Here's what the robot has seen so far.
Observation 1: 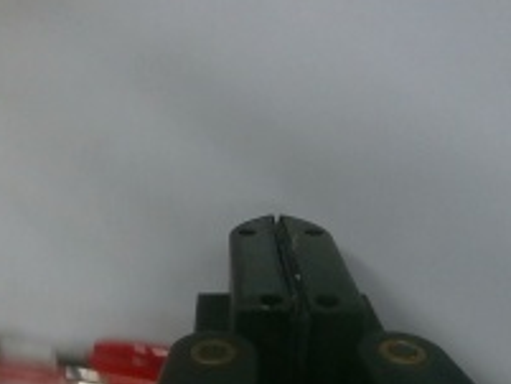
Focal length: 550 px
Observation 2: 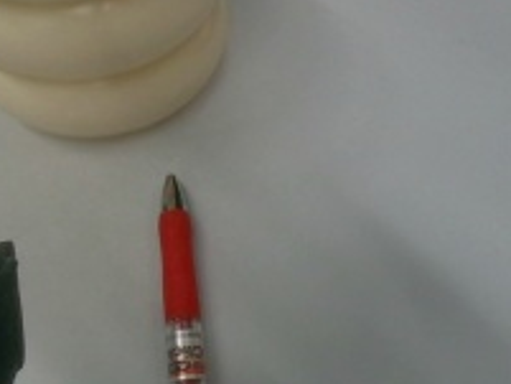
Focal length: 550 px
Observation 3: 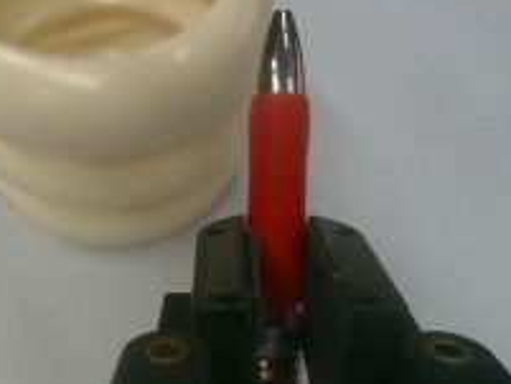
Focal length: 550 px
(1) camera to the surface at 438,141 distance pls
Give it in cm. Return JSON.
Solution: {"estimate_cm": 25.7}
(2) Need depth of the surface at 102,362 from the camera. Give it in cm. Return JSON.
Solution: {"estimate_cm": 19.1}
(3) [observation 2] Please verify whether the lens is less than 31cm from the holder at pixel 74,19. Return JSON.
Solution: {"estimate": true}
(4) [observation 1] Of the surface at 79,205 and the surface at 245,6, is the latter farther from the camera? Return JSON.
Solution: {"estimate": true}
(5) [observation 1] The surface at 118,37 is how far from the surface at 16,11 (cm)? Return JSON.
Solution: {"estimate_cm": 2.7}
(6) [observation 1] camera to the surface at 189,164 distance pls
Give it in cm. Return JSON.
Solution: {"estimate_cm": 12.3}
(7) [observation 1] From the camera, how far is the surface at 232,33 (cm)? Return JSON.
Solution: {"estimate_cm": 13.9}
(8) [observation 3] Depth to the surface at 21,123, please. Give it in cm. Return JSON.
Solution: {"estimate_cm": 13.9}
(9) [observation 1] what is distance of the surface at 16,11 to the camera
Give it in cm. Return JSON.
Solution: {"estimate_cm": 13.7}
